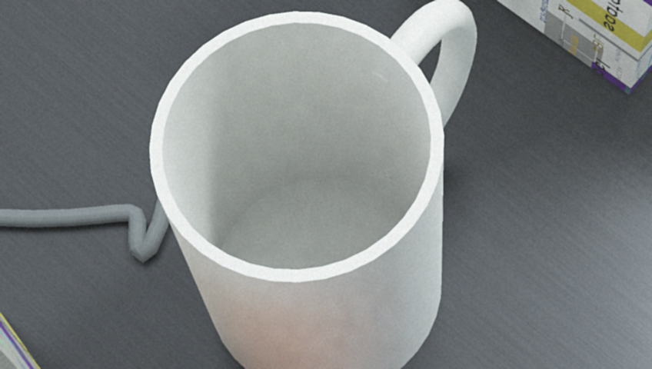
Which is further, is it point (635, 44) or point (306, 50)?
point (635, 44)

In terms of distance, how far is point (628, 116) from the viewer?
50.4 centimetres

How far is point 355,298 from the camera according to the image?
39.6 cm

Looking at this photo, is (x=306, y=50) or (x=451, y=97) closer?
(x=306, y=50)

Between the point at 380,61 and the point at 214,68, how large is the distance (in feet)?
0.141

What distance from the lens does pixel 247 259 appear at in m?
0.490

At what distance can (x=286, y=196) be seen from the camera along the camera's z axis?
0.497 metres

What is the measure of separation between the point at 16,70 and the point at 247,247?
0.103m

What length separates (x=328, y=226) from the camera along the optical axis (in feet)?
1.615

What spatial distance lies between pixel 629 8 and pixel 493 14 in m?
0.068

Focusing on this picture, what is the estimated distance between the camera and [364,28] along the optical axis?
0.400 meters

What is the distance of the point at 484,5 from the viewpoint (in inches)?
20.58

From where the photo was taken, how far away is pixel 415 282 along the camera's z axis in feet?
1.376

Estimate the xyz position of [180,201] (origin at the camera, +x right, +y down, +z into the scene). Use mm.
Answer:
(-39, 4, 418)

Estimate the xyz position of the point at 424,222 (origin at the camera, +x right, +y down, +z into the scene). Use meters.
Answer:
(0.024, 0.009, 0.389)

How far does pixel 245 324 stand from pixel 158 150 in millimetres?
59

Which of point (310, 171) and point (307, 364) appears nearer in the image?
point (307, 364)

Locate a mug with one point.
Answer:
(314, 183)
